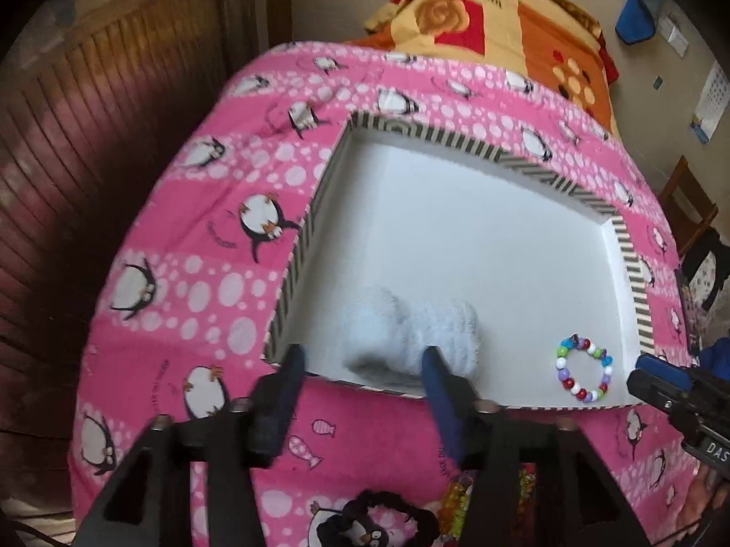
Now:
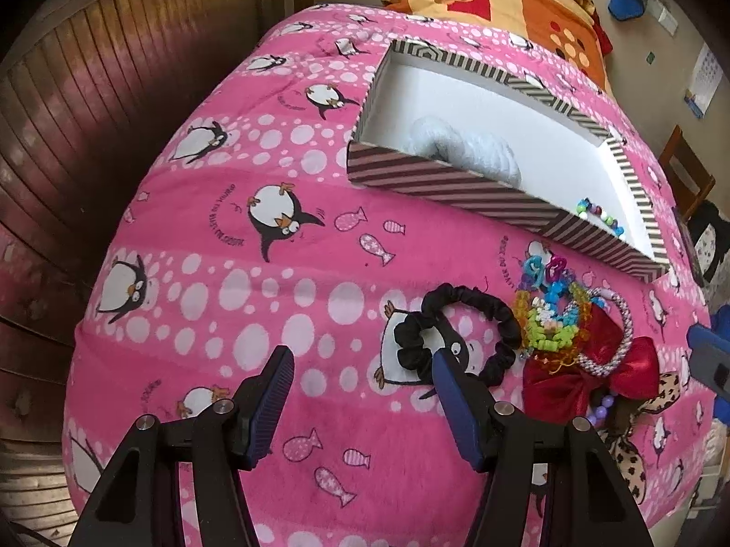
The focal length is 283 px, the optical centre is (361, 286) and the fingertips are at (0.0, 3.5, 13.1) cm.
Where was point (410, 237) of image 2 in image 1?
[341, 438]
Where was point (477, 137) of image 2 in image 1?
[432, 316]
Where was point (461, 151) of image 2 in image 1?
[402, 362]
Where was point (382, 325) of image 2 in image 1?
[308, 520]
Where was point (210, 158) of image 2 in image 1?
[143, 318]
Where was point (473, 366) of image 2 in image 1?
[392, 545]
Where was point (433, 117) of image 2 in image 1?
[375, 295]
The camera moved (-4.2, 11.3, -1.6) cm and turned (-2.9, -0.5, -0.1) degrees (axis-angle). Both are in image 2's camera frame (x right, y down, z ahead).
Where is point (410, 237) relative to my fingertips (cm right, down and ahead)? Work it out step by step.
Match in image 1: (341, 438)
Lens distortion: too large to triangulate
Depth ≈ 17.0 cm
Right of the camera = (x - centre x) * depth / focal length = (410 - 361) * 17.0 / 283 = 2.9 cm
Down from the camera = (y - centre y) * depth / focal length = (237 - 286) * 17.0 / 283 = -2.9 cm
From the fingertips = (right, down, depth) - fingertips = (2.9, -2.9, 17.0) - (0.0, 3.5, 13.1) = (2.9, -6.4, 3.9) cm
Would closing now pinch that exact spot? no
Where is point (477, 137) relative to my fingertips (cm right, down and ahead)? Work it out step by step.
Match in image 1: (432, 316)
Lens distortion: too large to triangulate
Depth ≈ 16.3 cm
Right of the camera ≈ 8.0 cm
Down from the camera ≈ -10.2 cm
From the fingertips = (right, down, depth) - fingertips = (8.0, -10.2, 16.3) - (0.0, 3.5, 13.1) = (8.0, -13.7, 3.2) cm
Would closing now pinch that exact spot? no
